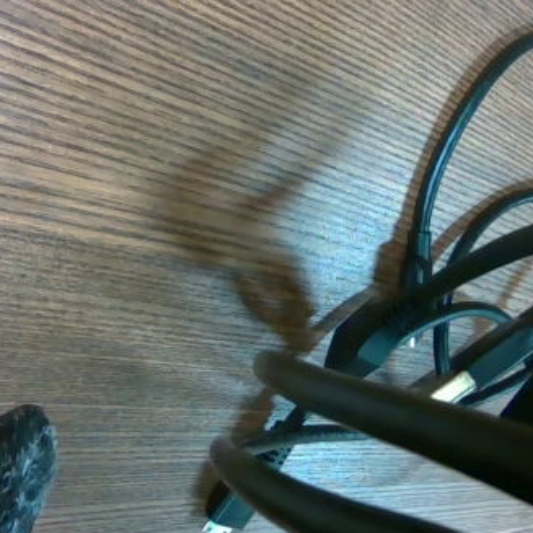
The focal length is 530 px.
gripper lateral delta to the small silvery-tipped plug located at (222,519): left 2.9 centimeters
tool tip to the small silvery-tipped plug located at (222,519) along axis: 4.8 centimeters
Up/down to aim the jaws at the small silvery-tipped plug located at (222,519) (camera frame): down
